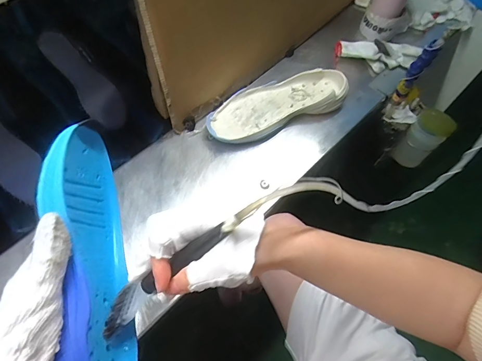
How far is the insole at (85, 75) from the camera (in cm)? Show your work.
Edges: (45, 31), (122, 125)
Actual span: about 23.9 cm
Span in the image = sqrt((122 - 45)^2 + (125 - 31)^2) = 122 px
Focal length: about 340 px
Distance = focal length * actual span / span in the image = 340 * 23.9 / 122 = 66.6 cm
